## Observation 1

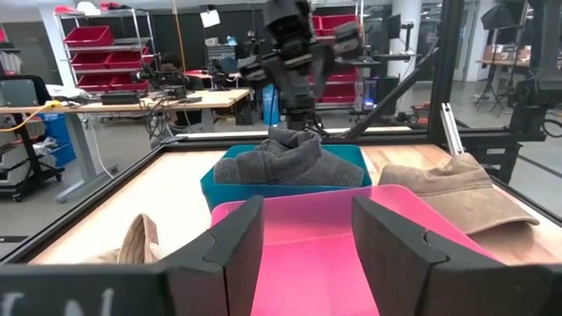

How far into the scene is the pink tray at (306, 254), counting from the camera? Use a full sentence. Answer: Along the camera's viewing axis, the pink tray at (306, 254) is 0.37 m out.
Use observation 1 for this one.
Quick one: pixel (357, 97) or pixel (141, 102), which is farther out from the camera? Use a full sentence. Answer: Between pixel (141, 102) and pixel (357, 97), the one lying at greater depth is pixel (357, 97).
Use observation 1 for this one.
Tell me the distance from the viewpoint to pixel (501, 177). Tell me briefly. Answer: The scene depth at pixel (501, 177) is 0.76 m.
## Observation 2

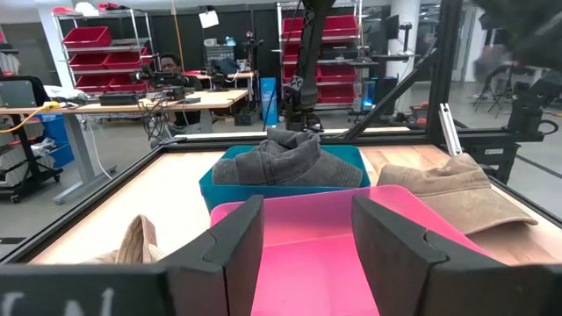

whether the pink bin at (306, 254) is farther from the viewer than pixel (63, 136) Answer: no
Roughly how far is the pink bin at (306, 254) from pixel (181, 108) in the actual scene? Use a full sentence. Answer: Between the pink bin at (306, 254) and pixel (181, 108), the distance is 1.94 m.
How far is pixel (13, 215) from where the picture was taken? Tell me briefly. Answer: The distance from the camera to pixel (13, 215) is 2.47 m.
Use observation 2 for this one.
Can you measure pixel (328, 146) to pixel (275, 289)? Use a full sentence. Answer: In the real scene, pixel (328, 146) and pixel (275, 289) are separated by 0.33 m, point to point.
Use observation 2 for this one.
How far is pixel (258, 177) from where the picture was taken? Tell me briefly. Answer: In camera coordinates, pixel (258, 177) has a depth of 0.42 m.
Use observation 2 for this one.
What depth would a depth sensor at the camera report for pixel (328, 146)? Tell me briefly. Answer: The depth of pixel (328, 146) is 0.58 m.
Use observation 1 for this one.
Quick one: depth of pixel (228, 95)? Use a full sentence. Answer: From where the picture was taken, pixel (228, 95) is about 2.42 m away.
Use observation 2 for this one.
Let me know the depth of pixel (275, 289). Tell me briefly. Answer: The scene depth at pixel (275, 289) is 0.32 m.
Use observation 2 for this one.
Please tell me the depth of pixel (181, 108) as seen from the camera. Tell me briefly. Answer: The camera sees pixel (181, 108) at a depth of 2.08 m.
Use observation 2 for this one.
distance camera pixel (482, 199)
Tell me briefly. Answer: The image puts pixel (482, 199) at a depth of 0.40 m.
